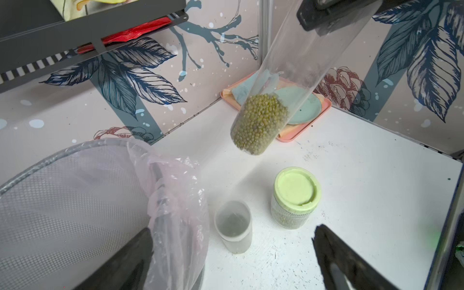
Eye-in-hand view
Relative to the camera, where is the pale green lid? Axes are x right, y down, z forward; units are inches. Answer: (4.8, 3.0, 11.7)
